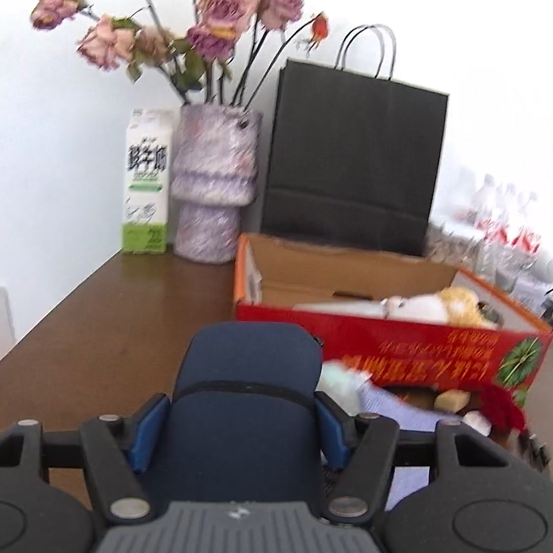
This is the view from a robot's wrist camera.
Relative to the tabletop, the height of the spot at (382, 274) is 41 mm.
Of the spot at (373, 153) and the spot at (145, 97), the spot at (145, 97) is higher.
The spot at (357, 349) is 50 mm above the tabletop.
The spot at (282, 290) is 0 mm above the tabletop.
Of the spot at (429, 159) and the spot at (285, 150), the spot at (285, 150) is lower.
